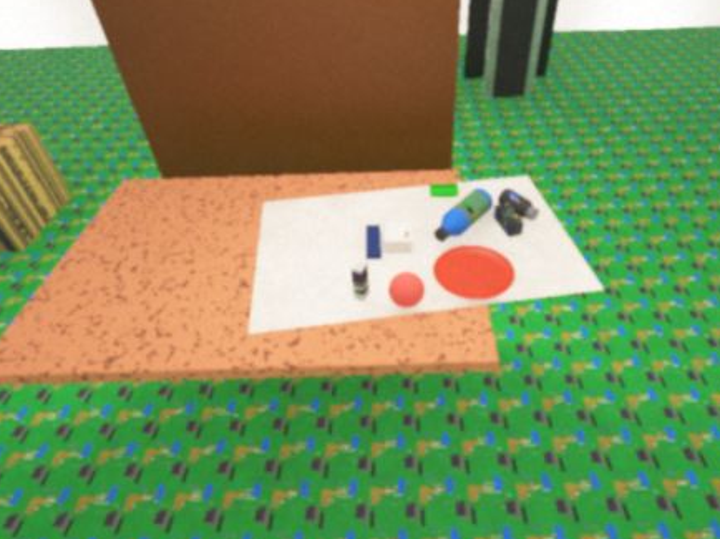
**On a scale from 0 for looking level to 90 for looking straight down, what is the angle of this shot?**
~41°

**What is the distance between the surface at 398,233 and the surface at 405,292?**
~200 mm

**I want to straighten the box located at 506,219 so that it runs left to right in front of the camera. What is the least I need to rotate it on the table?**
~78°

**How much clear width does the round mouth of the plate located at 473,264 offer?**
~158 mm

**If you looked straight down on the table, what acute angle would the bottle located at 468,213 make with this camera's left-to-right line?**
~48°

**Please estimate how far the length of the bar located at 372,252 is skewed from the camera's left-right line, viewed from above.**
~90°

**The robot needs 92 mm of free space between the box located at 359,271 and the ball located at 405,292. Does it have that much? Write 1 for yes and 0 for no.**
0

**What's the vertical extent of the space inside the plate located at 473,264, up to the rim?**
~9 mm

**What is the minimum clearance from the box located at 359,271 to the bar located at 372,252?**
~91 mm

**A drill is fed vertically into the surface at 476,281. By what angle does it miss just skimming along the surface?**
~90°

